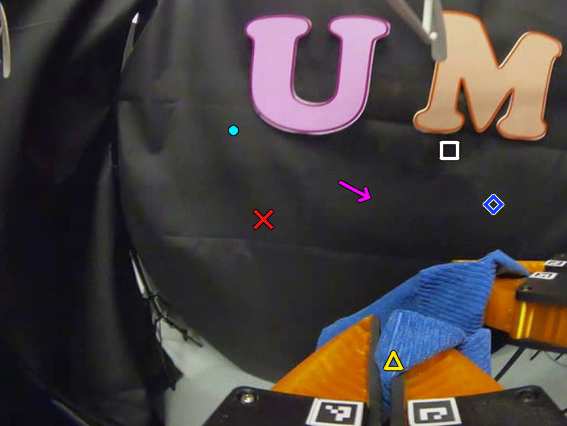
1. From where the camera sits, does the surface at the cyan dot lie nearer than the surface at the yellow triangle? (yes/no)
no
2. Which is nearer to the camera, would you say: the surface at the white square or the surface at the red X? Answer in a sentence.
The surface at the white square is closer to the camera.
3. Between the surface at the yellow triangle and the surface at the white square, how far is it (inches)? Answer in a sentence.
I'd say 21.8 inches.
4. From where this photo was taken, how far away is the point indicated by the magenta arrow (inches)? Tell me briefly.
23.3 inches or so.
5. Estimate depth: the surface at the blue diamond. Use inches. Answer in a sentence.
I'd estimate 21.5 inches.
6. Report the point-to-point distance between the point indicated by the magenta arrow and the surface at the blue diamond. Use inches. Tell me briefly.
About 11.4 inches apart.
